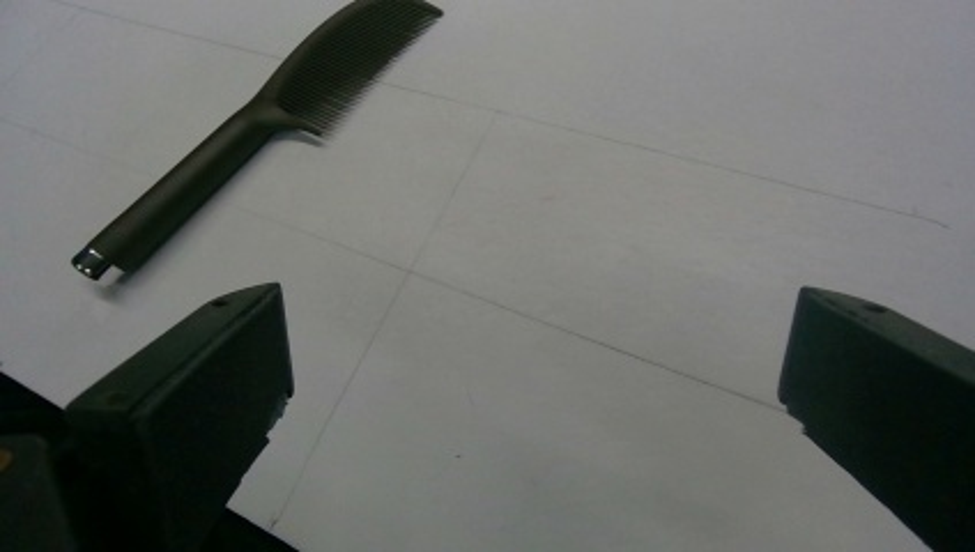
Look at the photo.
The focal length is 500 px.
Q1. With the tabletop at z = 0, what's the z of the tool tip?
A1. around 8.0 centimetres

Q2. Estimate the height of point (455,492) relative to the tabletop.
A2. around 0.0 centimetres

